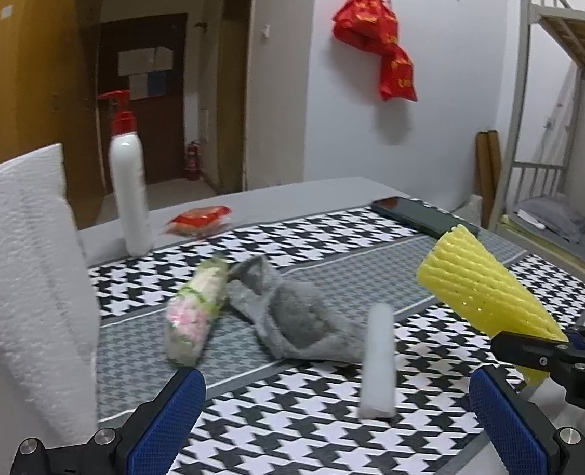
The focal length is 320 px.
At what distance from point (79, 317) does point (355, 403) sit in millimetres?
206

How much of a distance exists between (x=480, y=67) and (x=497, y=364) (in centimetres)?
225.4

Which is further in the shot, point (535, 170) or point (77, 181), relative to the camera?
point (77, 181)

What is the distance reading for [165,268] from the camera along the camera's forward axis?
34.1 centimetres

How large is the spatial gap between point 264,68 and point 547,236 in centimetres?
172.0

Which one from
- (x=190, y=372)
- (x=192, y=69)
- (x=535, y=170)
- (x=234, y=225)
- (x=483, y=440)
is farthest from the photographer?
(x=192, y=69)

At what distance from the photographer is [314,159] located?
147.5 cm

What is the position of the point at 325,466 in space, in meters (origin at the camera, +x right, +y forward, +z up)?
(0.014, 0.141, -0.124)

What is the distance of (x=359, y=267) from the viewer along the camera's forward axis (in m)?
0.338

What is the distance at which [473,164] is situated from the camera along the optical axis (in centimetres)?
202.7

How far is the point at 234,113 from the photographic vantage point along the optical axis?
2.658 m

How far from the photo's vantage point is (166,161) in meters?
3.620

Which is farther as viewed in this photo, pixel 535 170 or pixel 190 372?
pixel 535 170

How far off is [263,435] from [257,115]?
1930 mm

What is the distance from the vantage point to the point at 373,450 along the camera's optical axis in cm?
14.8

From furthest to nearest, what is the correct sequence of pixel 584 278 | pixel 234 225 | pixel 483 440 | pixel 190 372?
pixel 584 278 > pixel 234 225 > pixel 483 440 > pixel 190 372

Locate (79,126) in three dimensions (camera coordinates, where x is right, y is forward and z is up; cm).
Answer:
(-181.3, 214.7, 97.2)

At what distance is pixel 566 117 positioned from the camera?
4.748 ft

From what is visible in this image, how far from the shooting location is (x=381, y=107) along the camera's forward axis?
1.511 metres

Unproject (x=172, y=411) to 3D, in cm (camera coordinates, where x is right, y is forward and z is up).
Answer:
(-3.9, 8.4, -5.2)

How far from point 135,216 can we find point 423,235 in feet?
1.224

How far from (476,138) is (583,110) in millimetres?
848

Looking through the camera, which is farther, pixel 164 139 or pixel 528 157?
pixel 164 139
